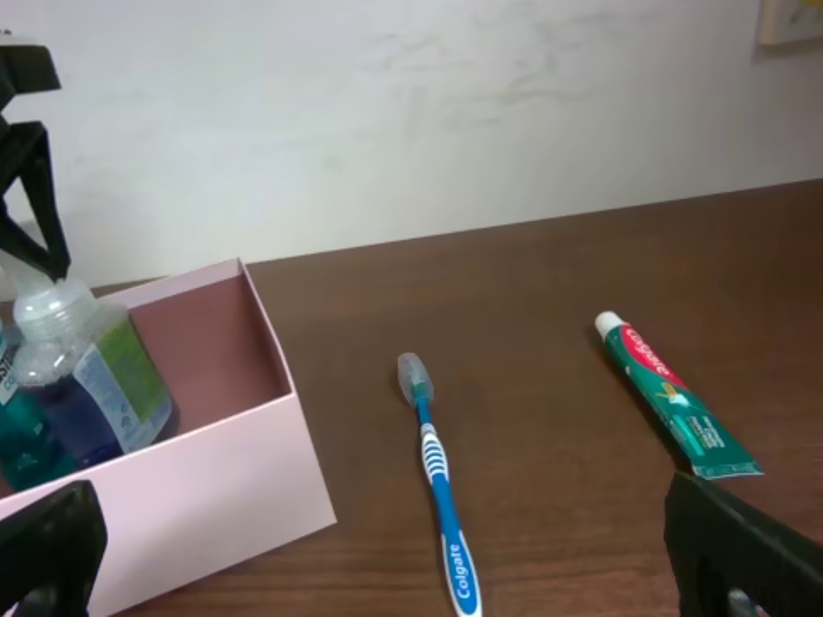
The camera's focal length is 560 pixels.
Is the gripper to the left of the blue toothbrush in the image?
Yes
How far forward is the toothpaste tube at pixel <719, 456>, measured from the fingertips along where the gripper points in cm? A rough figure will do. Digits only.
15
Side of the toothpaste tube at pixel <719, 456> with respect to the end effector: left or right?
right
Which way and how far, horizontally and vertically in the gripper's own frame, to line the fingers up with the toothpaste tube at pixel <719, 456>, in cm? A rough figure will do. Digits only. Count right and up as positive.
18, -12
